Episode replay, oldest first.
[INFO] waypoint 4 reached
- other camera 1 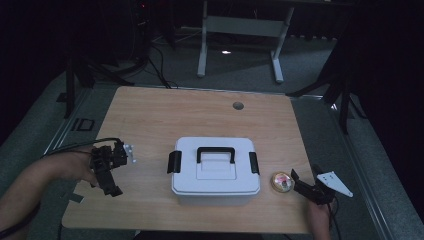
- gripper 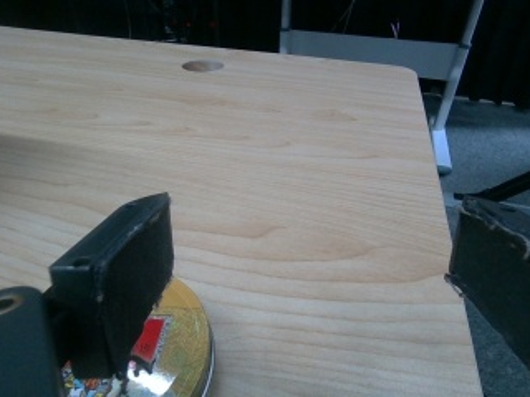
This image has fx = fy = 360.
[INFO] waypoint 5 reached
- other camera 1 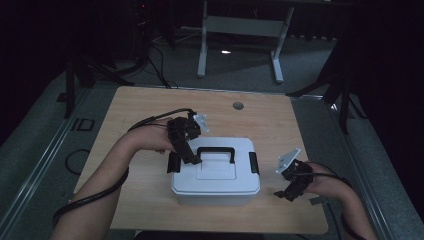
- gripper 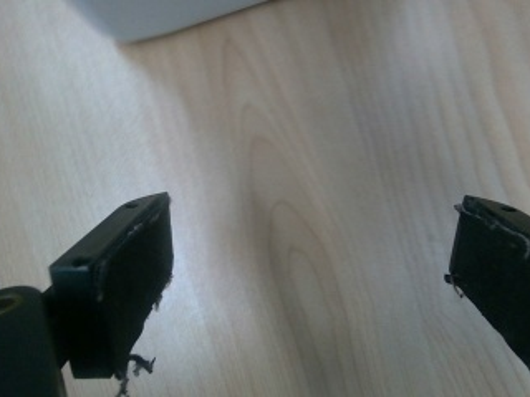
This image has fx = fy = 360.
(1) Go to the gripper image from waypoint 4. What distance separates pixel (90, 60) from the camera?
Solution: The camera sees pixel (90, 60) at a depth of 44.0 centimeters.
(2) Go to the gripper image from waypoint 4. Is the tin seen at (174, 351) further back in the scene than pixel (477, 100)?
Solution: No
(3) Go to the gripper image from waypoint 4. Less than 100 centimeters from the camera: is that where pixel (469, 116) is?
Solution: No
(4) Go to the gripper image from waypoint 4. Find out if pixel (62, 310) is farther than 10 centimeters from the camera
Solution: No
